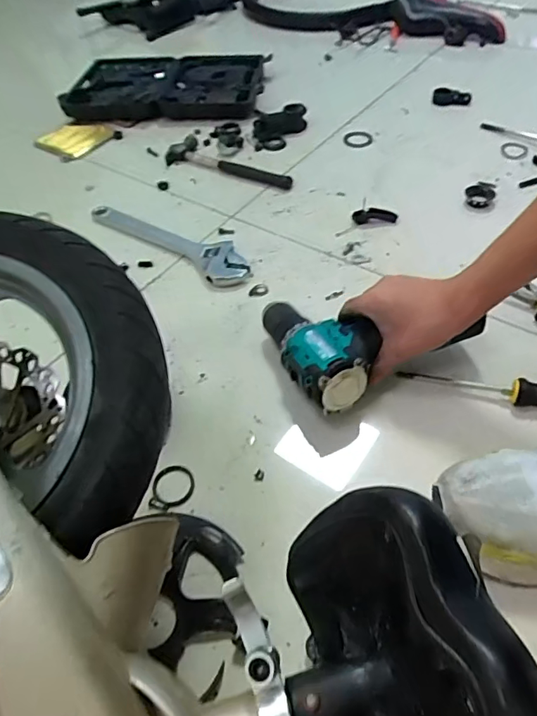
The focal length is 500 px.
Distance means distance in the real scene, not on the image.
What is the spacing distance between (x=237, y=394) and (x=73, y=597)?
0.325m

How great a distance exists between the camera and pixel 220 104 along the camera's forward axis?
3.052ft

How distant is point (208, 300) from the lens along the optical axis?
0.640 metres

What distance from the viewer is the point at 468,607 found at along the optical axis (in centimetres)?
18.5

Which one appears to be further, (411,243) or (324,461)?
(411,243)

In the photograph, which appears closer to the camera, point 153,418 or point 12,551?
point 12,551

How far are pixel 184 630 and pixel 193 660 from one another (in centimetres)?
2.2

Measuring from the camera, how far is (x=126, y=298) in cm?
32.3

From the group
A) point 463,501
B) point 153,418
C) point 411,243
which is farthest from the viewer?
point 411,243

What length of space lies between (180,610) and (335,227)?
0.529 m

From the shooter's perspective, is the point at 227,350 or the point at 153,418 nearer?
the point at 153,418

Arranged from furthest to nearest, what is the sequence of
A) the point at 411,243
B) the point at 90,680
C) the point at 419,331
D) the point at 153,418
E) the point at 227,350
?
the point at 411,243 > the point at 227,350 > the point at 419,331 > the point at 153,418 > the point at 90,680

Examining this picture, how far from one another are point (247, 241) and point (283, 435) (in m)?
0.312

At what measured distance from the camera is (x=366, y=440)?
1.635ft

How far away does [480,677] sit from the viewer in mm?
169

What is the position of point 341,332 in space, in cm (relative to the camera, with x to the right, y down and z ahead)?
(7.4, -2.6, 51.6)

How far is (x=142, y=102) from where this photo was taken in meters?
0.924

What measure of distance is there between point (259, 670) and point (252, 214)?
0.630 metres

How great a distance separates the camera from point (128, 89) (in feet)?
3.210

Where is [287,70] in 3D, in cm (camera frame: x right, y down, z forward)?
(4.0, -62.1, 108.7)

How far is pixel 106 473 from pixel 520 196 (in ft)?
2.336

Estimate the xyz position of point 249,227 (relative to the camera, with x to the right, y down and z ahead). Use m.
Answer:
(-0.027, -0.187, 0.724)

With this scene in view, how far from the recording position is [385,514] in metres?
0.212
